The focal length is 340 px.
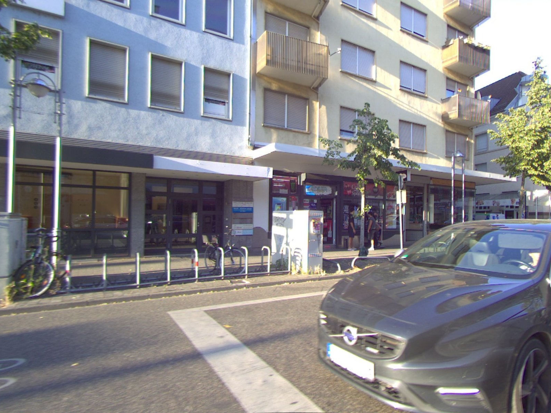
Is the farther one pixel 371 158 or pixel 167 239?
pixel 167 239

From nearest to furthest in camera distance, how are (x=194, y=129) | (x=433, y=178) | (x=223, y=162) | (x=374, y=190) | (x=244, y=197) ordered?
(x=223, y=162) < (x=194, y=129) < (x=244, y=197) < (x=374, y=190) < (x=433, y=178)

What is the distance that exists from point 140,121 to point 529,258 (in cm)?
1143

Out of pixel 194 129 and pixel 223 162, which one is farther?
pixel 194 129

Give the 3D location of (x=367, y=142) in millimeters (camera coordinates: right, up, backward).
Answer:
(2816, 1891, -10221)

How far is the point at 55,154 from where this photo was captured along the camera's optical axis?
8260 millimetres

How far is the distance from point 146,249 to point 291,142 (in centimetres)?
704

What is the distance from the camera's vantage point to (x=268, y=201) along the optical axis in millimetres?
13925

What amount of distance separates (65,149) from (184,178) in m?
4.47

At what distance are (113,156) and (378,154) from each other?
7.79m

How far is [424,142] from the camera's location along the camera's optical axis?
18.6 meters

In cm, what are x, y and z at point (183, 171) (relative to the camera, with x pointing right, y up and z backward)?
(-306, 113, -1159)

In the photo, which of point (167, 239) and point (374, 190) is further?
point (374, 190)

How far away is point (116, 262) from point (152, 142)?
4.04m

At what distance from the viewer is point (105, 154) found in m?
9.68

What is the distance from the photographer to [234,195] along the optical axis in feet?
43.4

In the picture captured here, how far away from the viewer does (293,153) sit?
13.0 m

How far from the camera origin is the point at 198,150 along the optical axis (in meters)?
12.6

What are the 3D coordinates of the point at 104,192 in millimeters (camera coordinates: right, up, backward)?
(-7521, 610, -15570)

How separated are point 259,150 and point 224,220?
9.90 ft

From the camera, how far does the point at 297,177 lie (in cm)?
1466

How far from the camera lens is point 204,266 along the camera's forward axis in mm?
9406

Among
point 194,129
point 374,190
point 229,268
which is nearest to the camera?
point 229,268
